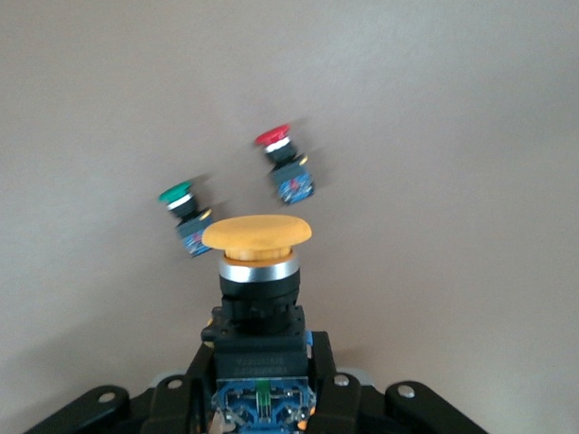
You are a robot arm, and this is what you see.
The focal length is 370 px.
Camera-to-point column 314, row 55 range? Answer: 37.2 centimeters or so.
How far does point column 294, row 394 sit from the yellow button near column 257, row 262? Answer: That's roughly 5.0 centimeters.
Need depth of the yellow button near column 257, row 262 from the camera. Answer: The yellow button near column 257, row 262 sits about 12.6 centimeters away.
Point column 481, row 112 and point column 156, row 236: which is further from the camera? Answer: It would be point column 156, row 236.
